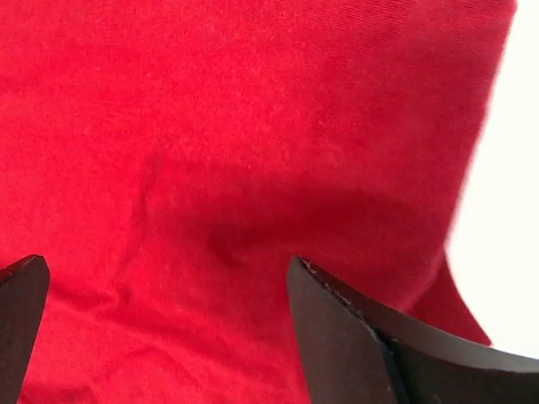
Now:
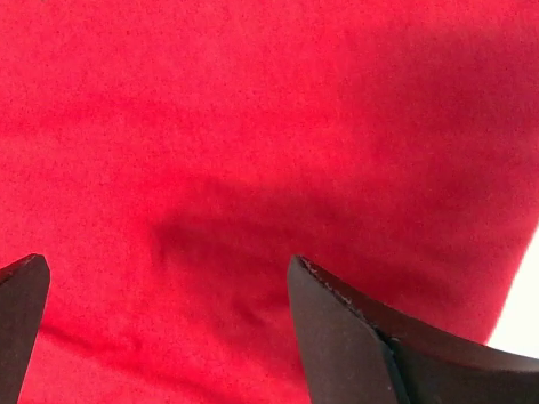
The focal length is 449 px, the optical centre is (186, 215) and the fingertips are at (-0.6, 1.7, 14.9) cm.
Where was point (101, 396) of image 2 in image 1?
[99, 360]
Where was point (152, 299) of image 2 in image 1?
[137, 248]
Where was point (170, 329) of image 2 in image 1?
[155, 276]
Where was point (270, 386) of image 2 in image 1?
[250, 330]
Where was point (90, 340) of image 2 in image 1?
[83, 294]
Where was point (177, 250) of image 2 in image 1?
[156, 194]
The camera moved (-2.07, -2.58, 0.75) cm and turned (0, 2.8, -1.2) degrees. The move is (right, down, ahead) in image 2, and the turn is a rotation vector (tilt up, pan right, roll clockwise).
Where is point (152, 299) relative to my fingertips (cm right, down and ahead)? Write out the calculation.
Match in image 1: (137, 248)
Lens distortion: small
Without the rotation = (137, 248) rotated by (0, -2.8, 1.2) degrees = (114, 247)
Disparity in y = 247 - 299 = -52 px
Pixels from centre = 247 - 215 = 32 px
Depth = (focal length × move down - pixels from centre × move ahead) / disparity = (449 × (-2.58) - 32 × 0.75) / (-52) = (-1158.42 - 24) / (-52) = -1182.42 / (-52) = 22.7 cm
Right of the camera = (x - centre x) × depth / focal length = (152 - 186) × 22.7 / 449 = -1.7 cm
Down from the camera = (y - centre y) × depth / focal length = (299 - 215) × 22.7 / 449 = 4.2 cm
From the fingertips = (right, down, depth) - fingertips = (-1.7, 4.2, 22.7) - (-0.6, 1.7, 14.9) = (-1.1, 2.5, 7.8) cm
Is that point where the fingertips would close? no
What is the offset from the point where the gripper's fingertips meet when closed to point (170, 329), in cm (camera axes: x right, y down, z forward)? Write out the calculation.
Match in image 1: (155, 276)
Lens distortion: small
Without the rotation = (155, 276) rotated by (0, -2.8, 1.2) degrees = (132, 275)
Disparity in y = 275 - 329 = -54 px
Pixels from centre = 275 - 215 = 60 px
Depth = (focal length × move down - pixels from centre × move ahead) / disparity = (449 × (-2.58) - 60 × 0.75) / (-54) = (-1158.42 - 45) / (-54) = -1203.42 / (-54) = 22.3 cm
Right of the camera = (x - centre x) × depth / focal length = (170 - 186) × 22.3 / 449 = -0.8 cm
Down from the camera = (y - centre y) × depth / focal length = (329 - 215) × 22.3 / 449 = 5.7 cm
From the fingertips = (right, down, depth) - fingertips = (-0.8, 5.7, 22.3) - (-0.6, 1.7, 14.9) = (-0.2, 4.0, 7.4) cm
Is that point where the fingertips would close? no
